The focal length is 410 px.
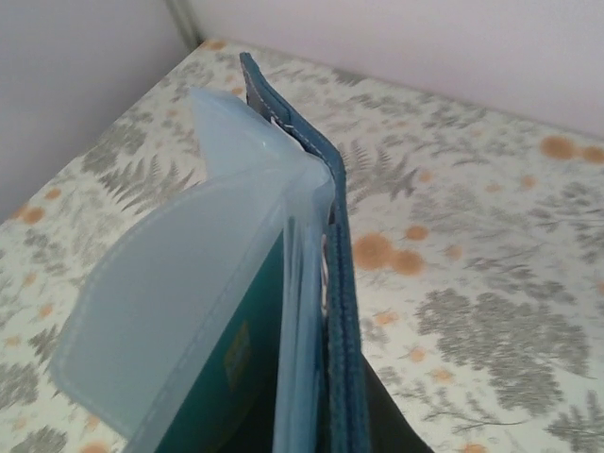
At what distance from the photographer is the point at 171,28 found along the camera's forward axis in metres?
0.719

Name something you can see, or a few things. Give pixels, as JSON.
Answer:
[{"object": "teal card", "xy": [230, 364]}]

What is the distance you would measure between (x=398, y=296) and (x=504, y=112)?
0.979 feet

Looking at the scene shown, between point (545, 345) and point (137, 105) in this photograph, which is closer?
point (545, 345)

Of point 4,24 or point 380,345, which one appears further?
point 4,24

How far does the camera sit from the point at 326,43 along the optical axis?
0.609 metres

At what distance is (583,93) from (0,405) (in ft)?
2.351

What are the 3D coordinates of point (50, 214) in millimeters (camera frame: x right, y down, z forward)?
(-343, -16, 567)

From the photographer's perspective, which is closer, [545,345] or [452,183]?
[545,345]

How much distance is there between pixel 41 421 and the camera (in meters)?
0.410

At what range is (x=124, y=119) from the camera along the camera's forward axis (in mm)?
656

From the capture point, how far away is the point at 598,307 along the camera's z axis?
36.7 cm

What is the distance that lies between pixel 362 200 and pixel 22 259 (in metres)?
0.441

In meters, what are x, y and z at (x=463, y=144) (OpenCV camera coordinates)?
(0.205, -0.103, 0.504)

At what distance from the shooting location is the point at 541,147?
47.9 centimetres

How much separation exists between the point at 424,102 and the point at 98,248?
472mm

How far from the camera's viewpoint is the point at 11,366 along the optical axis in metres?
0.450

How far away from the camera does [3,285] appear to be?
1.688 feet
